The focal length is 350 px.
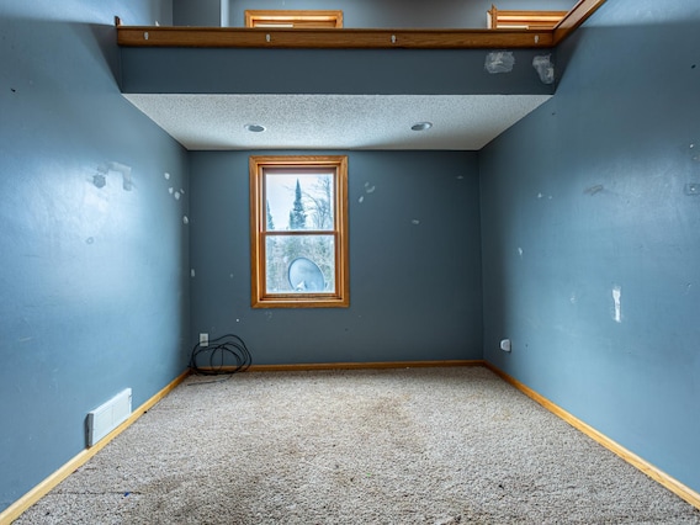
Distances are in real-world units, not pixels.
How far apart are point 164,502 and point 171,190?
2228 millimetres

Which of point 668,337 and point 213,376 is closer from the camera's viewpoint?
point 668,337

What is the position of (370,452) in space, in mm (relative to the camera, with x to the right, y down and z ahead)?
(100, 979, 1794)

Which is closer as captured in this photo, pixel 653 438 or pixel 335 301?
pixel 653 438

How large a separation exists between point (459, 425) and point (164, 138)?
115 inches

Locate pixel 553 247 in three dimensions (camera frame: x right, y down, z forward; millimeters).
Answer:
(1303, -99, 2291)

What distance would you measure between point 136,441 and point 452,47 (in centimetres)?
299

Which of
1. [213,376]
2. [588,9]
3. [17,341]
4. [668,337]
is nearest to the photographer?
[17,341]

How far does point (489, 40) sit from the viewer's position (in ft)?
7.21

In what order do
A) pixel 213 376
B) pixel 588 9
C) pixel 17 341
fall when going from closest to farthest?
pixel 17 341
pixel 588 9
pixel 213 376

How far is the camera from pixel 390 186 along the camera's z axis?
130 inches

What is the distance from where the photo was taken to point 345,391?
2.69 meters

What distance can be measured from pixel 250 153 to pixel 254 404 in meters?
2.18

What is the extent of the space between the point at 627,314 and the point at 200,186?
322 cm

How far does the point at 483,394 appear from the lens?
261 cm

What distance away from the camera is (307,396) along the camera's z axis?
2580mm

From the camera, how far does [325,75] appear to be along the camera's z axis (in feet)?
7.04

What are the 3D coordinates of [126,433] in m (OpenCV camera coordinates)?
(-1.31, 1.00, 1.98)

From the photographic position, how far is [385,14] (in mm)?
3171

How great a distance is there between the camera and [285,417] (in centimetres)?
222

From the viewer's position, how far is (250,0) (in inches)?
122

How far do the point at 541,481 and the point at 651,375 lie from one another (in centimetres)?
69

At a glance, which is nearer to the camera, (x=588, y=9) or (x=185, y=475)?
(x=185, y=475)
